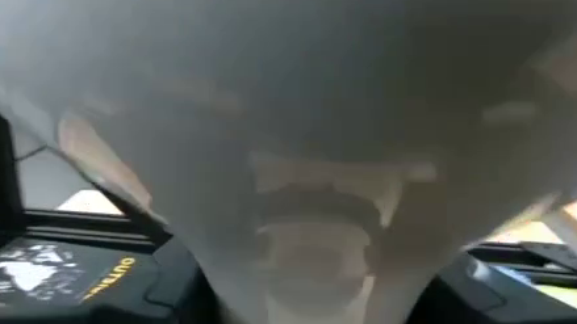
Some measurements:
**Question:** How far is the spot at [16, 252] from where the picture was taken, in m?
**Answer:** 0.508m

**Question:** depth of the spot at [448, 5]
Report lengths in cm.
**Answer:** 3.8cm

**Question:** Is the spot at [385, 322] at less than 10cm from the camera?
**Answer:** yes

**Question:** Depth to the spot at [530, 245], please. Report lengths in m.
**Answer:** 0.567m

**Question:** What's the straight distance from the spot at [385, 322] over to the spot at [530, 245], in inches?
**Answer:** 23.0in

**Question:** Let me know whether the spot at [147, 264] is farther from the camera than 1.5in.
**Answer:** yes

